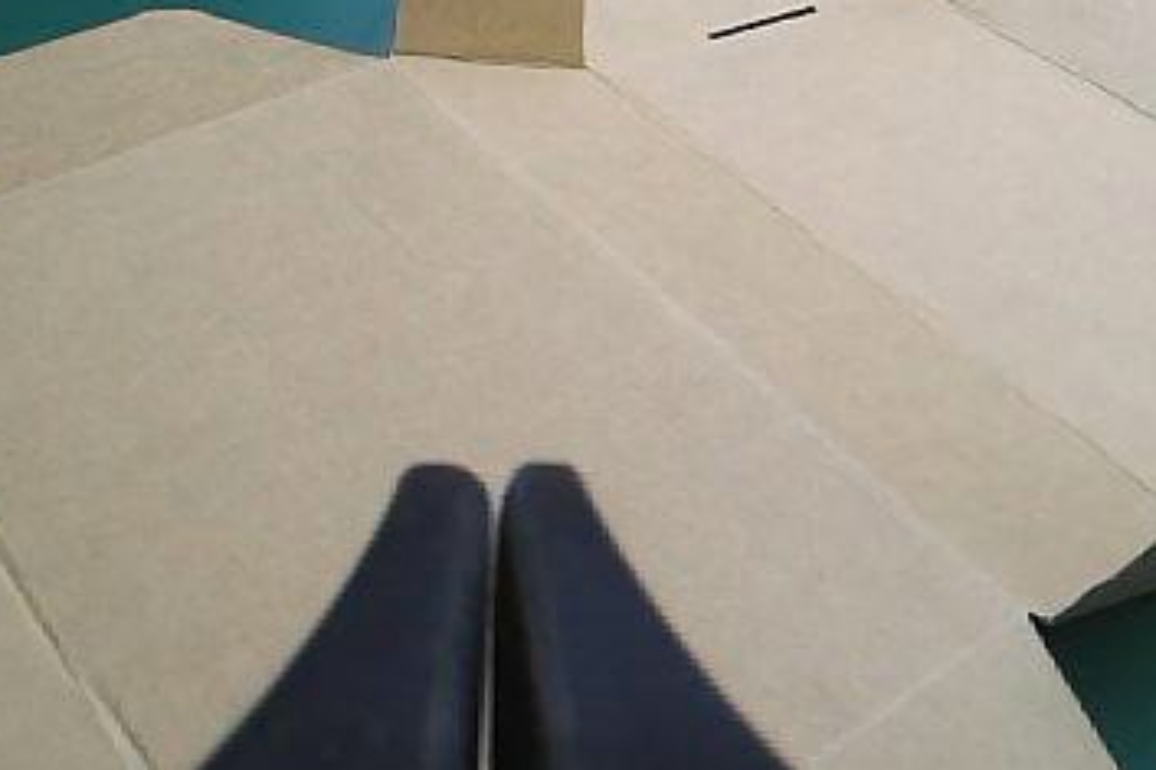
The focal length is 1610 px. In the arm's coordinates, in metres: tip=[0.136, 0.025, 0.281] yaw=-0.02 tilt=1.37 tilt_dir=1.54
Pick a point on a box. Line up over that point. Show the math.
Box: at (512, 332)
Going straight down, the gripper lands: below the picture
Error right in the picture ≈ 0.027 m
Error up in the picture ≈ 0.285 m
Picture right, in the arm's axes = (cos(yaw), sin(yaw)) = (cos(-0.02), sin(-0.02)) = (1.000, -0.020)
Picture up, in the arm's axes = (-sin(yaw), cos(yaw)) = (0.020, 1.000)
Move = error right × picture right + error up × picture up = 0.027 × (1.000, -0.020) + 0.285 × (0.020, 1.000) = (0.033, 0.284) m
New position = tip + move = (0.136, 0.025) + (0.033, 0.284) = (0.169, 0.309) m
Length of the move = √(0.033² + 0.284²) = 0.286 m
Lined up to begin with (within 0.02 m)? 0.286 ≥ 0.02, so no
